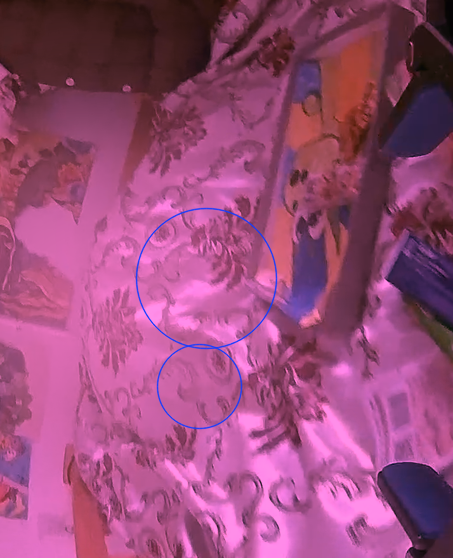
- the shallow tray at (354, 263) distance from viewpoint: 43.7 cm
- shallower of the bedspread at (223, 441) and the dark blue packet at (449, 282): the dark blue packet
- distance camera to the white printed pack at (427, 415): 30.6 cm
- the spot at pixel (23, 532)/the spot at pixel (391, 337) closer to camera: the spot at pixel (391, 337)
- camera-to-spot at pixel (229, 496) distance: 47.1 cm
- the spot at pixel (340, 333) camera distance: 46.7 cm
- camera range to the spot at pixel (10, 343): 117.1 cm
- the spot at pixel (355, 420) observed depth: 37.8 cm
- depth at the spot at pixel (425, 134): 11.7 cm
